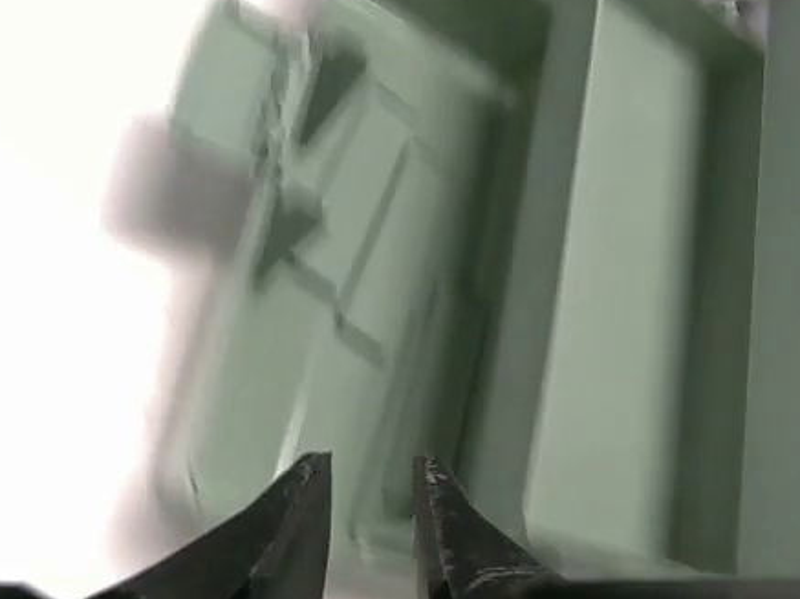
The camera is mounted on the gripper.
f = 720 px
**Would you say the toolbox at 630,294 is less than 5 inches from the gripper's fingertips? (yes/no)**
No.

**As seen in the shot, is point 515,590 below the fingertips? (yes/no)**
Yes.

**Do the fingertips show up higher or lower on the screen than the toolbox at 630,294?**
Lower.

